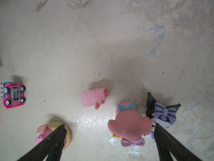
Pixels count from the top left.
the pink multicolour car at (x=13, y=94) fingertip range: 8.6 inches
